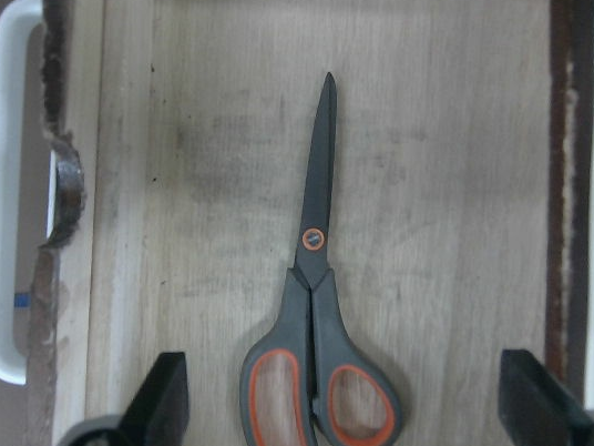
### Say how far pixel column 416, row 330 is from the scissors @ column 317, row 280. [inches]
Roughly 2.2 in

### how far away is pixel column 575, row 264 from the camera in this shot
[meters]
Roughly 0.177 m

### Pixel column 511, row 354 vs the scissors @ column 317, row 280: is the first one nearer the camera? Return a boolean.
True

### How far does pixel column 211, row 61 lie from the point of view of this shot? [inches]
Roughly 9.8 in

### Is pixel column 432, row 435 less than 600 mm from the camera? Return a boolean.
True

